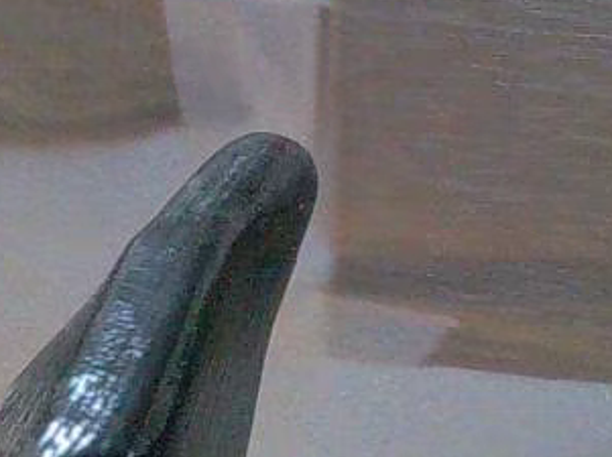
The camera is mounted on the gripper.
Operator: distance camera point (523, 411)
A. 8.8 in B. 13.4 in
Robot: B
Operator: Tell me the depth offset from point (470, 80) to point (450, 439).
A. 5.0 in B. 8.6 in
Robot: A
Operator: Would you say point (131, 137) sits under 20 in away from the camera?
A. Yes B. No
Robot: A
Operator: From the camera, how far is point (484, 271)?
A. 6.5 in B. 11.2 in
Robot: B
